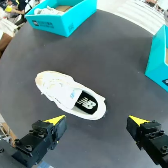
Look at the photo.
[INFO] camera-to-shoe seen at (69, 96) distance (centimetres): 23
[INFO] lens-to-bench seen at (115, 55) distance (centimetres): 34
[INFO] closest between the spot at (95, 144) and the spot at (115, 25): spot at (95, 144)
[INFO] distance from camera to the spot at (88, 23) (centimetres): 40
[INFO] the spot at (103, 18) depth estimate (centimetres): 40
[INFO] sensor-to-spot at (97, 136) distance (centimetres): 29
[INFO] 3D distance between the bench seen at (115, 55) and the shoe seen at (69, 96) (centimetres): 26
